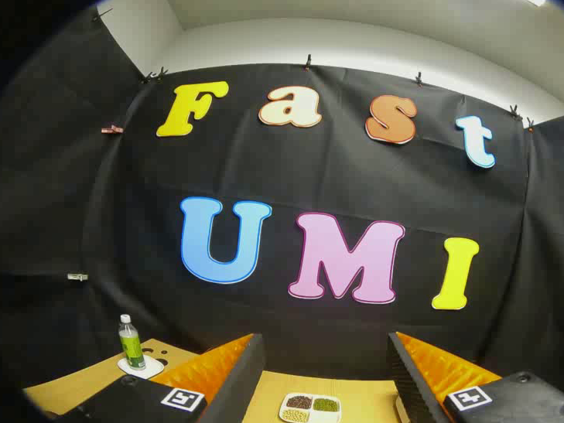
| proximity winner the white coaster at (142, 367) vs pixel (504, 124) | white coaster at (142, 367) |
| real distance pixel (234, 217) to pixel (299, 181) (m) | 0.255 |
| pixel (299, 181) camera range (m) | 0.834 |
| pixel (532, 243) distance from lens (m) | 0.653 |
| depth at pixel (314, 272) (m) | 0.774 |
| pixel (234, 217) depth (m) | 0.850 |
| est. distance pixel (532, 243) to the white coaster at (142, 367) (m) | 1.549 |
| camera-to-pixel (476, 138) distance (m) | 0.766 |
